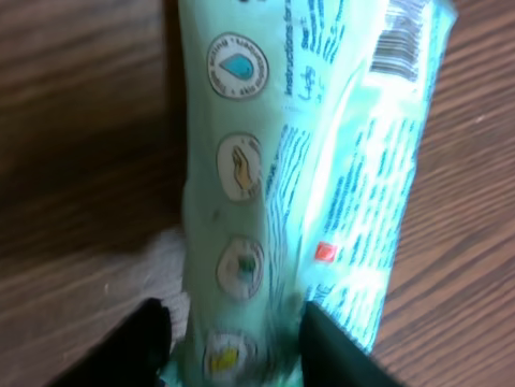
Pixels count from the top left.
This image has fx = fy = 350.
Operator: What lateral correction lines the TCP up with the black barcode? Give it in centimeters.
Robot: 3.9 cm right, approximately.
Operator: in gripper frame, up/down to the teal packet @ x=280, y=55? Give it in centimeters.
Robot: Should be 6.6 cm up.
Operator: how far is the teal packet @ x=280, y=55 off the gripper centerline, left or right? Give it in centimeters.
Robot: It comes to 1.1 cm right.
Operator: From the tips of the fingers, how far forward along the approach axis is the teal packet @ x=280, y=55? Give it in centimeters.
Robot: Roughly 0.6 cm ahead of the tips.
Operator: Teleop check: in the wrist view, should I jog up or down to line up with the black barcode, and how far? Give it in centimeters.
Robot: Around 6.7 cm up, I think.
Operator: I need the approach-axis distance from the fingertips to the black barcode. Give it in centimeters.
Robot: About 1.6 cm, forward only.
